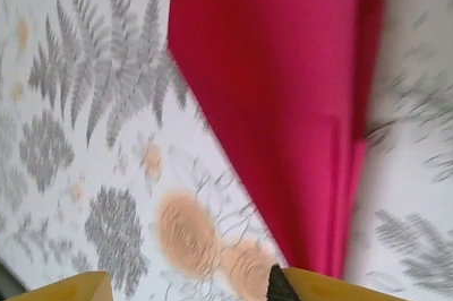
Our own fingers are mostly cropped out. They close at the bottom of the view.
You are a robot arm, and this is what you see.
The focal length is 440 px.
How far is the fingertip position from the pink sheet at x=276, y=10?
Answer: 4.0 in
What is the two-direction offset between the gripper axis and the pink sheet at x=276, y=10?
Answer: 1.2 in right, 1.6 in up
